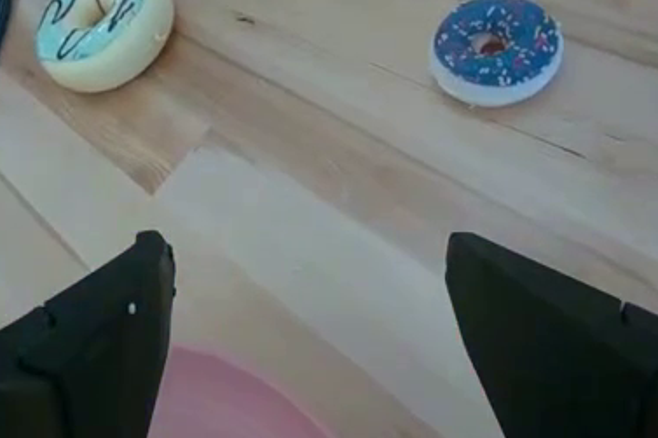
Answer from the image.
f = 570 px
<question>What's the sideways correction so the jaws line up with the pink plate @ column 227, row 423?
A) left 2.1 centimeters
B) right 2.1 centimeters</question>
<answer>A</answer>
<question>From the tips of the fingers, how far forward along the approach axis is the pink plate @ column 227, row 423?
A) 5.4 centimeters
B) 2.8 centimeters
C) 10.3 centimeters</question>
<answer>A</answer>
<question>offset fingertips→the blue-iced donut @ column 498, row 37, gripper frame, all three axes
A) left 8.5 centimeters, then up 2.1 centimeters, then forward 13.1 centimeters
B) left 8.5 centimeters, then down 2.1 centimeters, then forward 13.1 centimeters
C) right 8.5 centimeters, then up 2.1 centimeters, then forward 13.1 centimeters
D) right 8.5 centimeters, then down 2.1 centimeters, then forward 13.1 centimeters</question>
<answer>C</answer>
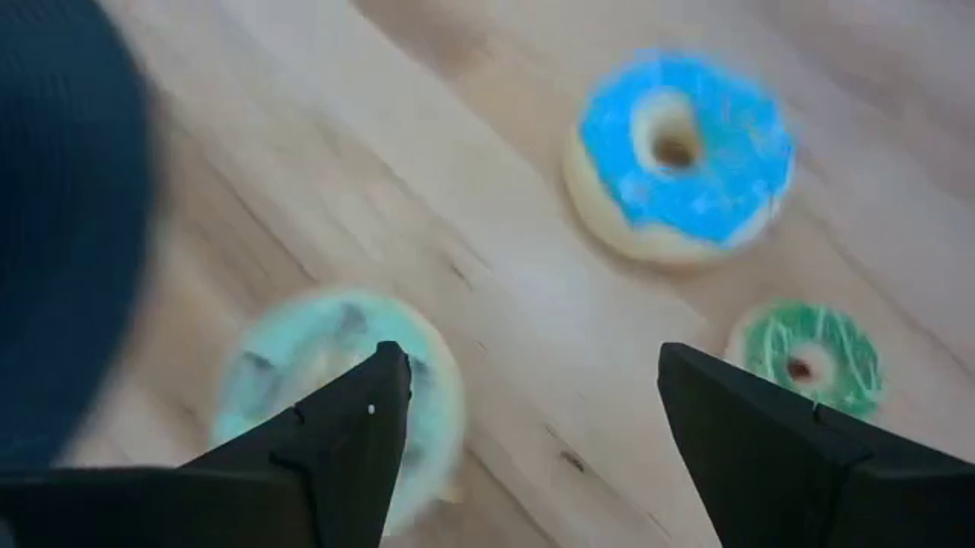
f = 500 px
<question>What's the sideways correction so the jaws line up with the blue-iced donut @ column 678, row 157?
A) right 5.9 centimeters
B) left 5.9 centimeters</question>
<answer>A</answer>
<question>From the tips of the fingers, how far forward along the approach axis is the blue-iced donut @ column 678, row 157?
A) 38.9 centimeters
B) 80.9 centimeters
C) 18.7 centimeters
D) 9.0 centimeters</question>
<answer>D</answer>
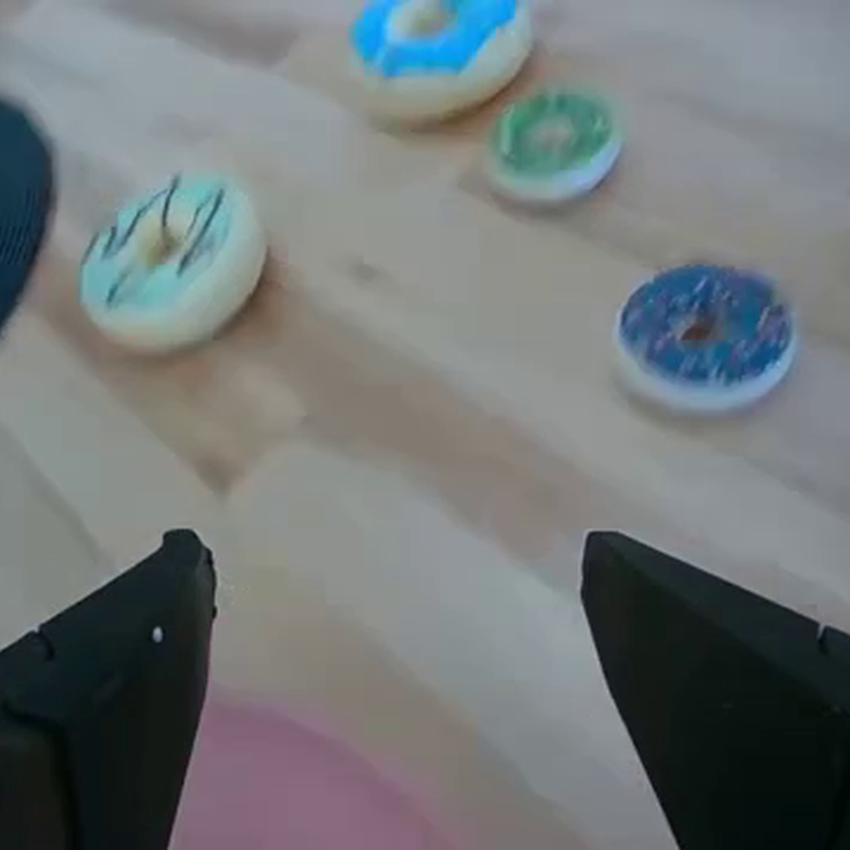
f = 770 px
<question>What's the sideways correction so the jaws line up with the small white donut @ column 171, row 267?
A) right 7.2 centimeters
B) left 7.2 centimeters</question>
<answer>B</answer>
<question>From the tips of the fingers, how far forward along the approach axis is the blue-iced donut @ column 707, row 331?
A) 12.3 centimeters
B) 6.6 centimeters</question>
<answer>A</answer>
